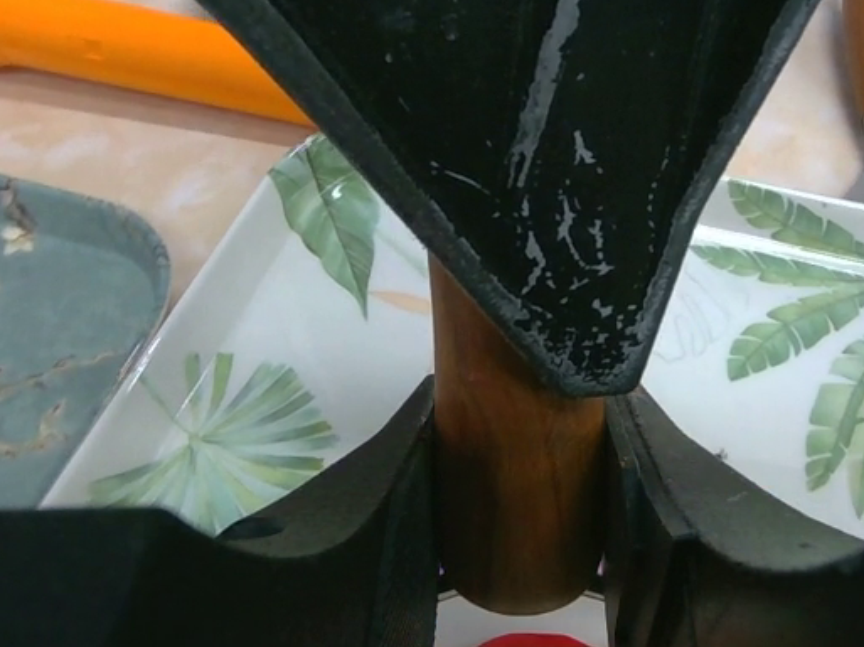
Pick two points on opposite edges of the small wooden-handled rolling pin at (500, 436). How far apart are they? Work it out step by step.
Real span ≈ 2.5 cm
Opposite edges: (436, 438), (601, 434)
Span in the image = √((601 − 436)² + (438 − 434)²) = 165 px
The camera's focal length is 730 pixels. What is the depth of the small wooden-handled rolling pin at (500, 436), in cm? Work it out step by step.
Depth = focal length × real span ÷ span in the image = 730 × 2.5 ÷ 165 = 11.1 cm
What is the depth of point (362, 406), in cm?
22.4
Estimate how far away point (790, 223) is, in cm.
26.0
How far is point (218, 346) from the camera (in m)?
0.24
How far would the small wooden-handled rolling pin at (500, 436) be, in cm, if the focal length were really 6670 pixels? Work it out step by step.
Depth = focal length × real span ÷ span in the image = 6670 × 2.5 ÷ 165 = 101.1 cm
